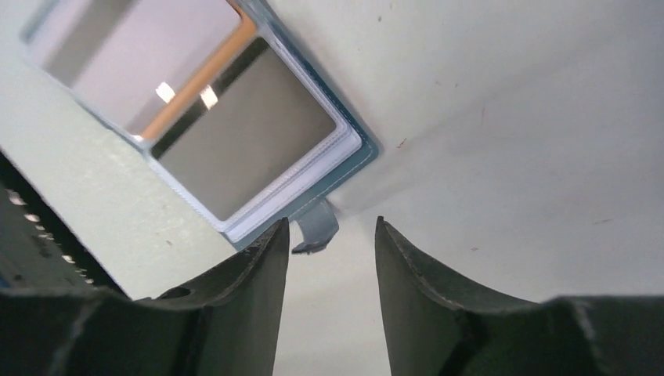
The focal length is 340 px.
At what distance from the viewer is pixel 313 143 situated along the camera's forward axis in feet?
0.55

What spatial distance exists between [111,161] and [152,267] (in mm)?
73

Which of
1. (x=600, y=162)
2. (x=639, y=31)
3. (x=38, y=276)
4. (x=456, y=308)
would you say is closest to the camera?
(x=456, y=308)

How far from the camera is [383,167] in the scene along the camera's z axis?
0.585ft

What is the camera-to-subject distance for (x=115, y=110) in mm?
169

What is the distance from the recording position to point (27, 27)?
0.550ft

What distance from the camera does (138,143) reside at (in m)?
0.17

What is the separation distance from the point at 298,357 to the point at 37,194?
0.650 feet

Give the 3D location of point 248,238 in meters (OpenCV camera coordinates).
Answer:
(-0.049, 0.029, 0.192)

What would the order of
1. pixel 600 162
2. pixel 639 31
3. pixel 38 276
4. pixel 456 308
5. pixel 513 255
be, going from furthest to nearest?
1. pixel 38 276
2. pixel 513 255
3. pixel 600 162
4. pixel 639 31
5. pixel 456 308

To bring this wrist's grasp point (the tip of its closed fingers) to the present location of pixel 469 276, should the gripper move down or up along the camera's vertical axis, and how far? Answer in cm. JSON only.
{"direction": "down", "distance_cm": 3.5}

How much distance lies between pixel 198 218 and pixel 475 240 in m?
0.16

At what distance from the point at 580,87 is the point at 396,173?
0.09m

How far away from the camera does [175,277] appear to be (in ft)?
0.72

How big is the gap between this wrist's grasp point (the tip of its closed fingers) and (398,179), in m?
0.05

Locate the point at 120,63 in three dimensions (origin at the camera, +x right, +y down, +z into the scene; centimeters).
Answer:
(-10.3, -6.0, 16.0)

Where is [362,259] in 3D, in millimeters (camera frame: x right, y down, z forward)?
(16, 43, 202)

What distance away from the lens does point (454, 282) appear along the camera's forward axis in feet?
0.27

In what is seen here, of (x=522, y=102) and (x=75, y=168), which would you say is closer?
(x=522, y=102)

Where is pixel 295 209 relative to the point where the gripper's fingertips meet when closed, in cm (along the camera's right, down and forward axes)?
(-2.0, -0.5, 3.5)

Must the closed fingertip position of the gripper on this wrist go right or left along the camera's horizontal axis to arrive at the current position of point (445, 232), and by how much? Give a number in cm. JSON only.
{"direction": "right", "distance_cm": 6.4}

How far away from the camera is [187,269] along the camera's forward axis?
21.7 centimetres

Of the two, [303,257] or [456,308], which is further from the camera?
[303,257]

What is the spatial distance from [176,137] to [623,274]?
257mm

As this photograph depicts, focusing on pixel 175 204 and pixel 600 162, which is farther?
pixel 175 204

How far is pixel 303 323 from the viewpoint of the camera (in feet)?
0.74

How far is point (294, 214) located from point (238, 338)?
4.63 inches
